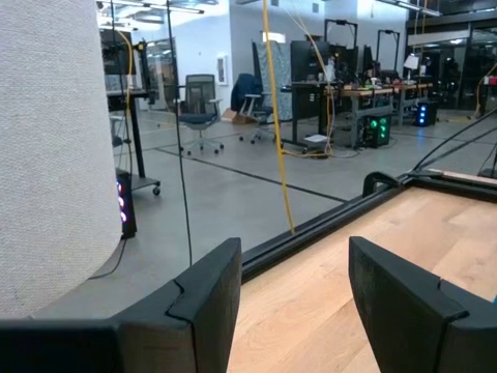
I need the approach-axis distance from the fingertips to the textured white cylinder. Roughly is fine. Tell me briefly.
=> Around 23 millimetres forward.
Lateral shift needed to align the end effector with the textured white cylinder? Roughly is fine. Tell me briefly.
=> From here, 104 millimetres left.
